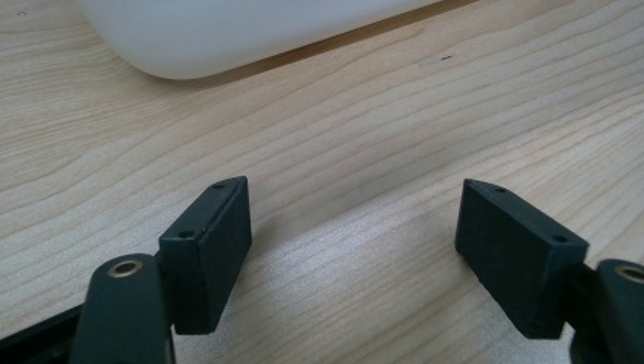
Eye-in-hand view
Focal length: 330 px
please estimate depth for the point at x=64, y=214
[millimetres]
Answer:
112
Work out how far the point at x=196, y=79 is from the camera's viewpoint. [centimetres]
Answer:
14.3
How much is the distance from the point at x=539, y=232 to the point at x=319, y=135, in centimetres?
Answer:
8.5
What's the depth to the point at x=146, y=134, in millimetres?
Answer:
128
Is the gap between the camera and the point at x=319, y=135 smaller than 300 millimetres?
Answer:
Yes.
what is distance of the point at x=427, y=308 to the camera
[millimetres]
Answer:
99
